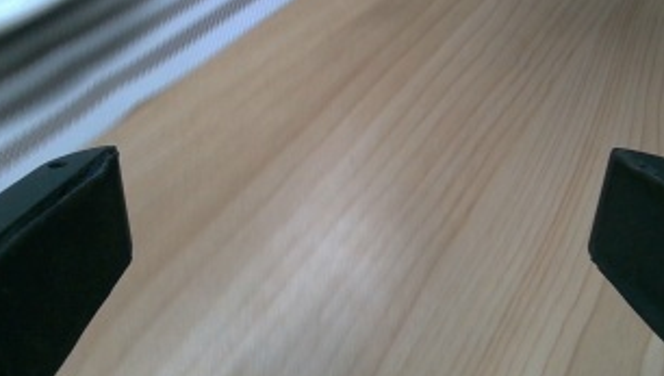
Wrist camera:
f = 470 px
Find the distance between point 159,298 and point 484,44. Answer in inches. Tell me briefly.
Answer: From point 159,298 to point 484,44 it is 7.5 inches.
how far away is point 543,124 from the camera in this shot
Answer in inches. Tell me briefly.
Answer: From the viewpoint of this photo, point 543,124 is 8.1 inches away.
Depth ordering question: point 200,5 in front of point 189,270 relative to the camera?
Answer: no
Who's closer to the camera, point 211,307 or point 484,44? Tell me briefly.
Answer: Of point 211,307 and point 484,44, nearest the camera position is point 211,307.
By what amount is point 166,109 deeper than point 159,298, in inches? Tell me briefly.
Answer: Point 166,109 sits deeper in the scene than point 159,298, by 1.9 inches.
